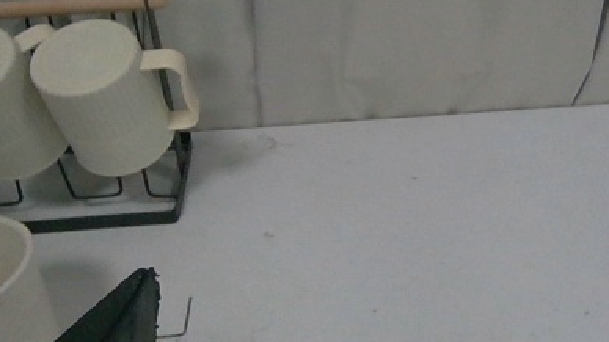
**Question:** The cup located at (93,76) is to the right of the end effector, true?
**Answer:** nope

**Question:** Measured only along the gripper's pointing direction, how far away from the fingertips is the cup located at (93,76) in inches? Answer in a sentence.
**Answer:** Looking down the gripper's axis, the fingertips are behind the cup located at (93,76) by 12.2 in.

